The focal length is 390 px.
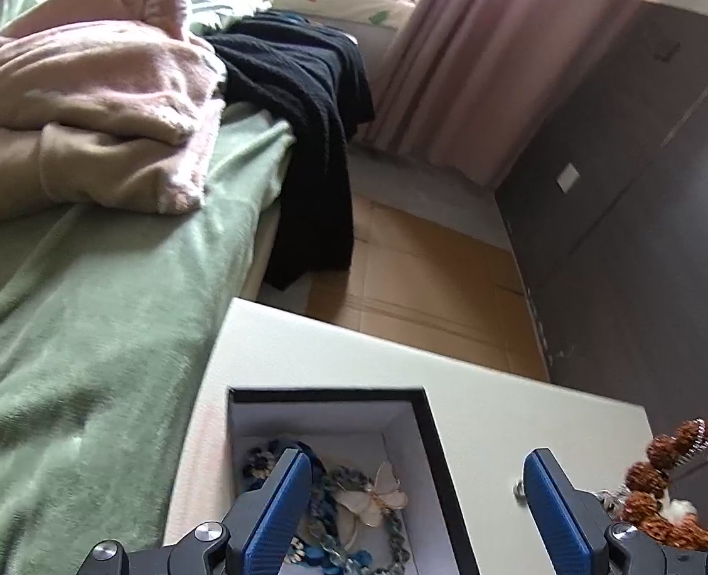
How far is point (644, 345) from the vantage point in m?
0.665

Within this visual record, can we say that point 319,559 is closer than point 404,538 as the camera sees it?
Yes

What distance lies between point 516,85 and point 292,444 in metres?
1.467

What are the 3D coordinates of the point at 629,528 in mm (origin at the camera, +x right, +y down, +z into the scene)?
(60, 52, 57)

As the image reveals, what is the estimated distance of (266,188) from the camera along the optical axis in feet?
1.437

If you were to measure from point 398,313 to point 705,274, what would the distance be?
72.7 cm

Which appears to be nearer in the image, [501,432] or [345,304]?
[501,432]

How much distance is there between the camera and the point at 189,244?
30.0 centimetres

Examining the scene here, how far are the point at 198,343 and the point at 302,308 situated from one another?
24.11 inches

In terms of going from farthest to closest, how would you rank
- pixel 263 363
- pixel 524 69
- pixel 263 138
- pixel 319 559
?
pixel 524 69
pixel 263 138
pixel 263 363
pixel 319 559

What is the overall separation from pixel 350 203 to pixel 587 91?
1.060 meters

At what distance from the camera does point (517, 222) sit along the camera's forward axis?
4.559 ft

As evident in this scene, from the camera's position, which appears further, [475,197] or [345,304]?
[475,197]

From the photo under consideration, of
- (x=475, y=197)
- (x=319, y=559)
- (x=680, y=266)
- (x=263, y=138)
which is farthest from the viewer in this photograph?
(x=475, y=197)

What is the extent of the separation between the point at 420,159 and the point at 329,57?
0.786m

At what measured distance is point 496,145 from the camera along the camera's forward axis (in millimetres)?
1403

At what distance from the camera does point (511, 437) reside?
0.260 m

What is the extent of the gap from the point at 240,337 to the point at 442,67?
1.324 metres

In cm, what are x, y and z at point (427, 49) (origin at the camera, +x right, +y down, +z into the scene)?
(21.4, -84.9, 115.8)

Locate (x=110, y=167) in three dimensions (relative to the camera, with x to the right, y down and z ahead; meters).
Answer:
(-0.203, -0.107, 0.265)

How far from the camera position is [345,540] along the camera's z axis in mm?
174

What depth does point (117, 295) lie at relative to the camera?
240 mm

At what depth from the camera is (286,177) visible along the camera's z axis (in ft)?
1.999
